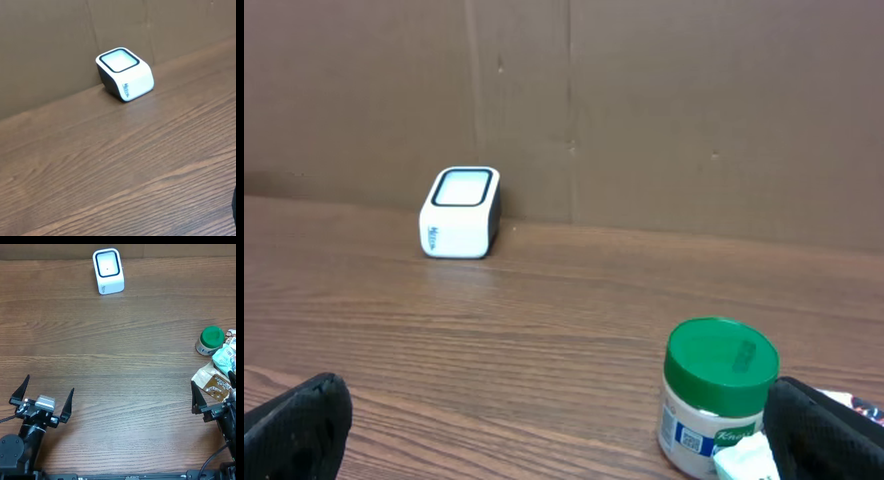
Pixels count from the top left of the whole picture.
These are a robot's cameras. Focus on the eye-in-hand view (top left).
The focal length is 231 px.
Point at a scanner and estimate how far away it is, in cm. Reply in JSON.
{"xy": [124, 73], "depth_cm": 49.6}
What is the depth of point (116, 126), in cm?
44.2
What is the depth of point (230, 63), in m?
0.539
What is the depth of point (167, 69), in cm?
60.3
